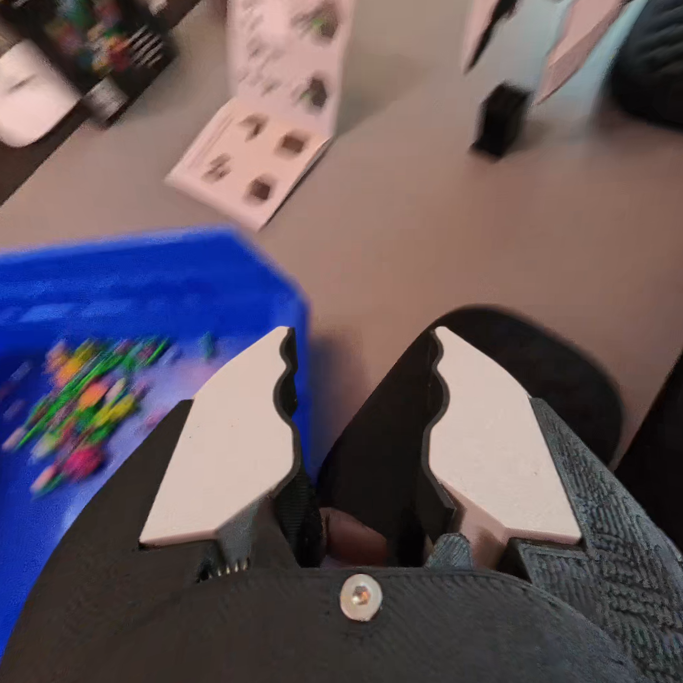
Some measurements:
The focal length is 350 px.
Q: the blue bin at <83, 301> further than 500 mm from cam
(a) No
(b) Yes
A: a
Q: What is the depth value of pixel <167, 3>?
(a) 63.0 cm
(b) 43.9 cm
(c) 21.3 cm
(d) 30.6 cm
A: b
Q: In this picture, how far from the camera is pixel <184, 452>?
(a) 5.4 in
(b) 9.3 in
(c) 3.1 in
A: c
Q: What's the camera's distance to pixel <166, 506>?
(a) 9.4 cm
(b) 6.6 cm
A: b
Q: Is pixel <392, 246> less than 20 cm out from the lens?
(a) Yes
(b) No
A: b
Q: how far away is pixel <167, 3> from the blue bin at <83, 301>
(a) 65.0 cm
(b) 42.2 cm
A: b
